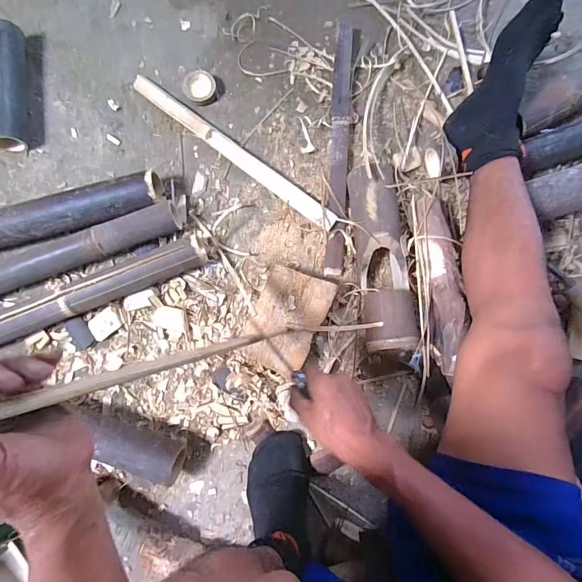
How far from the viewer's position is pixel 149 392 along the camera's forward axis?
24.74 inches

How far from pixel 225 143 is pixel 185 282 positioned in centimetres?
26.7

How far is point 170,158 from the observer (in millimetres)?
684

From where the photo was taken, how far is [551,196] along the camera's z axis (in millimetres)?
547

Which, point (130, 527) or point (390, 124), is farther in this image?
point (390, 124)

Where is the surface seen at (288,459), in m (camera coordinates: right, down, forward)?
(-0.005, 0.265, 0.569)

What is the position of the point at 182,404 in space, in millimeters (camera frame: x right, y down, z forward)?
(-188, 196, 622)

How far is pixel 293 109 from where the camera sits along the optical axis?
68.1 centimetres

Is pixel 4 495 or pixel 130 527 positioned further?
pixel 130 527

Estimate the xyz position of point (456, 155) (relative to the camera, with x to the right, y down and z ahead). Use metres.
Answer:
(0.270, -0.221, 0.588)

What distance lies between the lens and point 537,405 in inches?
15.49

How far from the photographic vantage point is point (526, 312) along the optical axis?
0.431 meters

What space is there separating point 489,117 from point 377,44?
0.274 metres

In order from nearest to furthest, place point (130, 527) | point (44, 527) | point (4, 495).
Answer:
point (4, 495) < point (44, 527) < point (130, 527)

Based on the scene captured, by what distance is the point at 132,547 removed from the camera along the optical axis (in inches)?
21.11

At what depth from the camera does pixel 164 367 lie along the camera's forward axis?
36.5cm

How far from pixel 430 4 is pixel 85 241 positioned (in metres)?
0.772

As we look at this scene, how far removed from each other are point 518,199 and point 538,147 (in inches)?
6.41

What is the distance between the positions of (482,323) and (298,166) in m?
0.412

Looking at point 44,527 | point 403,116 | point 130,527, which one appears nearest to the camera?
point 44,527

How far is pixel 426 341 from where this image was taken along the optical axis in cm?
57.4

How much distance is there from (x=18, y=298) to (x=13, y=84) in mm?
400

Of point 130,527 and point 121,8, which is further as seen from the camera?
point 121,8
